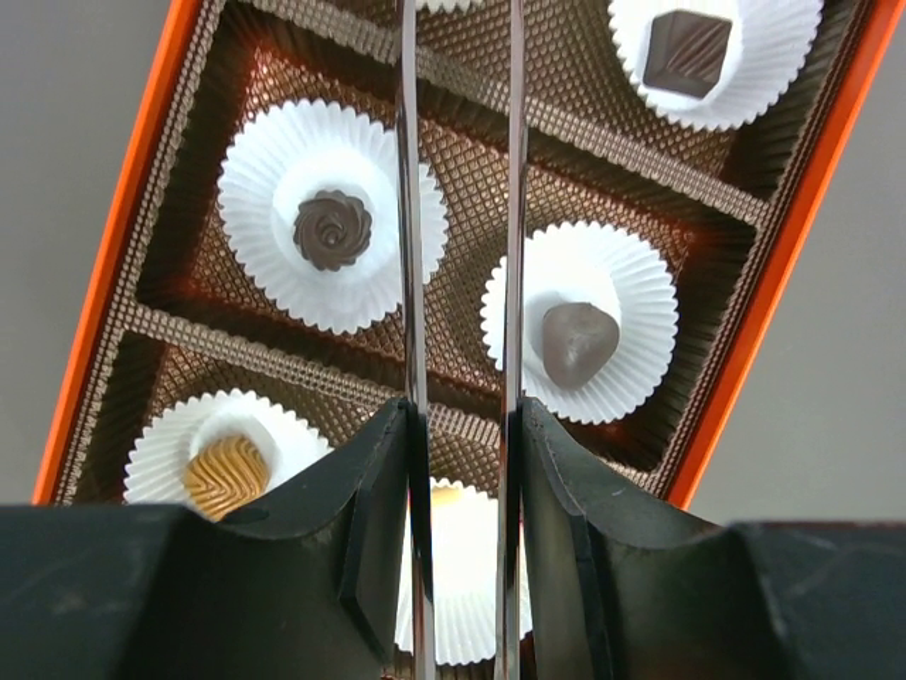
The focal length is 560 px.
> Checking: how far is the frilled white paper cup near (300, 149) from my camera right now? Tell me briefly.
Roughly 183 mm from the viewpoint.
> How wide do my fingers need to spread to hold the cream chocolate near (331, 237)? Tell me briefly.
Around 26 mm, I'd say.
